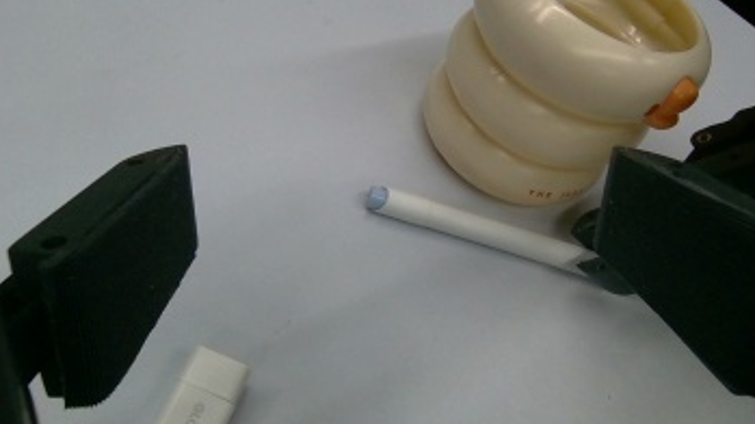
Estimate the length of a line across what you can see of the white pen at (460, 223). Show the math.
Real span ≈ 10.6 cm
Endpoints: (369, 196), (584, 261)
Apparent span = √((584 − 369)² + (261 − 196)²) = 225 px
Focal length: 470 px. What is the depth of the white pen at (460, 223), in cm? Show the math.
Depth = focal length × real span ÷ apparent span = 470 × 10.6 ÷ 225 = 22.1 cm
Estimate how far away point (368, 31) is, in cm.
29.8
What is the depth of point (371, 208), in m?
0.218
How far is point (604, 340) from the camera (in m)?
0.208
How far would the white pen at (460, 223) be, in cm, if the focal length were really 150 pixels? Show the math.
Depth = focal length × real span ÷ apparent span = 150 × 10.6 ÷ 225 = 7.1 cm
